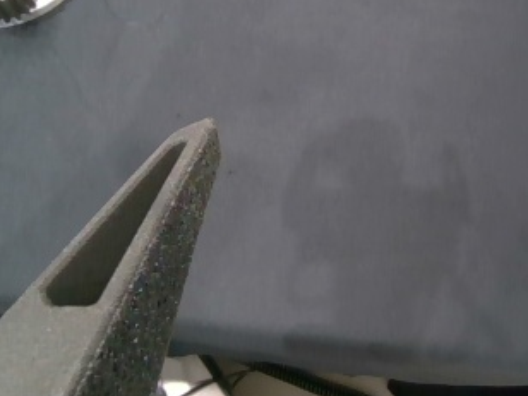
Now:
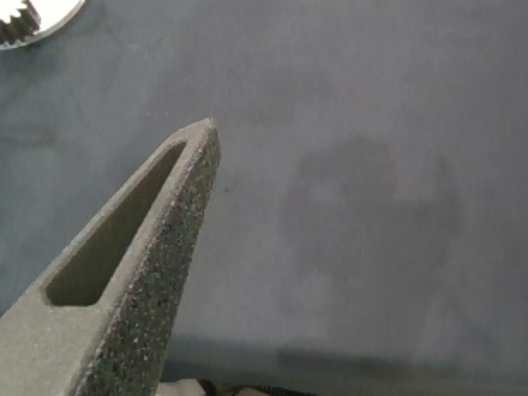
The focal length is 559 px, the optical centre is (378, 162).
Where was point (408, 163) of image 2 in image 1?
[416, 145]
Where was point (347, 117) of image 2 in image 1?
[353, 97]
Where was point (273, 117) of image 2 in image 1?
[277, 97]
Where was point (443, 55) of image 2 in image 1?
[452, 33]
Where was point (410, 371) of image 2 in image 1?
[418, 357]
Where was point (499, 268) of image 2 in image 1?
[509, 252]
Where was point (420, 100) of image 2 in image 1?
[429, 79]
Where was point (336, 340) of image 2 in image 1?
[342, 325]
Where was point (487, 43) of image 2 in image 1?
[498, 20]
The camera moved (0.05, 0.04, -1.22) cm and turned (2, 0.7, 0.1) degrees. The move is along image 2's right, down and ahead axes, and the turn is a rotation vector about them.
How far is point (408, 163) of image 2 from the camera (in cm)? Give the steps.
In image 1: (416, 145)
Lens distortion: small
Without the rotation = (416, 145) rotated by (-2, -0.7, -0.1) degrees = (409, 164)
Parallax in x = 409 - 408 = 1 px, too small to triangulate
Depth ~ 43.2 cm
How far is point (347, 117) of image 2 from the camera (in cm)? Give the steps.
In image 1: (353, 97)
Lens distortion: small
Without the rotation = (353, 97) rotated by (-2, -0.7, -0.1) degrees = (346, 117)
Parallax in x = 346 - 347 = -1 px, too small to triangulate
Depth ~ 44.0 cm
